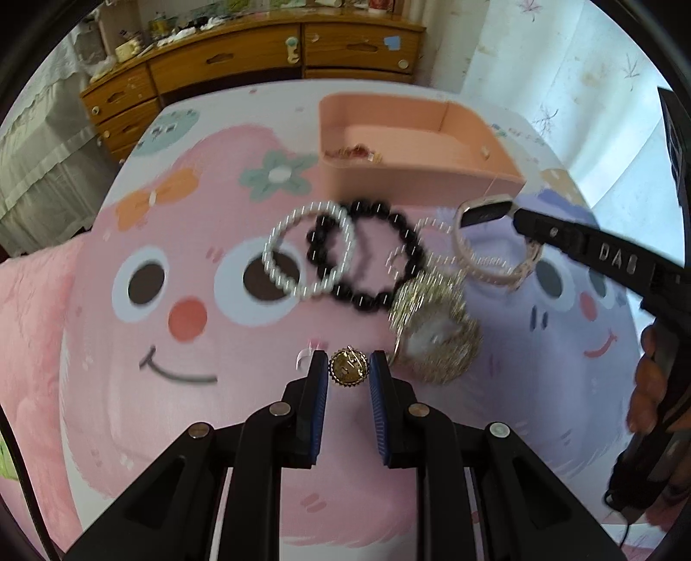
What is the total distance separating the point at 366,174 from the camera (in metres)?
0.176

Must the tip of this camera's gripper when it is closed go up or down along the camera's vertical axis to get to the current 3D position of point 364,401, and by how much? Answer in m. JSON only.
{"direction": "down", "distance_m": 0.032}

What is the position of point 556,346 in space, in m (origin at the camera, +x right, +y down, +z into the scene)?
(0.182, 0.046, 0.171)

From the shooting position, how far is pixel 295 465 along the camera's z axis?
6.1cm

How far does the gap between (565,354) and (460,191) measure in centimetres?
17.1

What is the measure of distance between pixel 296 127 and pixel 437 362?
27.2 cm

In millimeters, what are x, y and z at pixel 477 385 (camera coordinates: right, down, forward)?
(91, 63, 158)

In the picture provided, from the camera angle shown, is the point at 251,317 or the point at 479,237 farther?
the point at 479,237

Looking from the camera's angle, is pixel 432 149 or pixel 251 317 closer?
pixel 251 317

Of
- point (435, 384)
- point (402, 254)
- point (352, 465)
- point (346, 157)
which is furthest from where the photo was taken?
point (346, 157)

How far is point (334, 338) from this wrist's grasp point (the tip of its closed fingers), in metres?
0.038

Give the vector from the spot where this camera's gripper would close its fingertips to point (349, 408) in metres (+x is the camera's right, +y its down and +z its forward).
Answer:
(0.003, 0.036, 0.020)

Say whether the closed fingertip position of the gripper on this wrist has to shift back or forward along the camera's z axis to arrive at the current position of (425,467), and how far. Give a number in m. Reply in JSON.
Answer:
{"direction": "back", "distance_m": 0.081}

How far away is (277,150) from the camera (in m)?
0.235

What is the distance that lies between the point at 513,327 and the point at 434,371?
7.9 cm

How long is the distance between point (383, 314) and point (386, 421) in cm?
10.9

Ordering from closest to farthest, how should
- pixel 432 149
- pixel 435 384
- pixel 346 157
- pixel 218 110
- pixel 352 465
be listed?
pixel 352 465
pixel 435 384
pixel 346 157
pixel 432 149
pixel 218 110

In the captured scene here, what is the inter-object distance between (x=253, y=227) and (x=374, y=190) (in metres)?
0.098

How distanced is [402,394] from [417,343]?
0.090 m

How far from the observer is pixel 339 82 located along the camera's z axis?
12.28 inches

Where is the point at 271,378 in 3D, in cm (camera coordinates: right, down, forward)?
(-4.5, 5.3, 15.5)

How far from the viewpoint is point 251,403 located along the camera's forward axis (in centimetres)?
14.8

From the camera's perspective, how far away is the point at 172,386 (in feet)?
0.481

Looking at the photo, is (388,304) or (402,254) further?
(402,254)

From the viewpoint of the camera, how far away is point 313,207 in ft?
0.637

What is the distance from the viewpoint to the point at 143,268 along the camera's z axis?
179 millimetres

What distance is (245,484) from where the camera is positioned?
43mm
